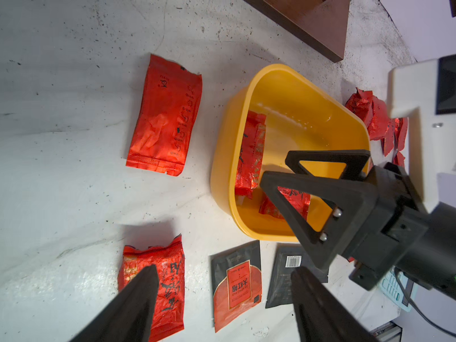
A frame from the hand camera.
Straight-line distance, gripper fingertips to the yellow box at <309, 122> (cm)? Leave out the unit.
26.1
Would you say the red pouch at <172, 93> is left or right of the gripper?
left
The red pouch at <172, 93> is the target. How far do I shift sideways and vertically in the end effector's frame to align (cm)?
left 5.2, up 6.5
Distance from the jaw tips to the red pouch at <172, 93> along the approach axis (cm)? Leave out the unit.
13.1
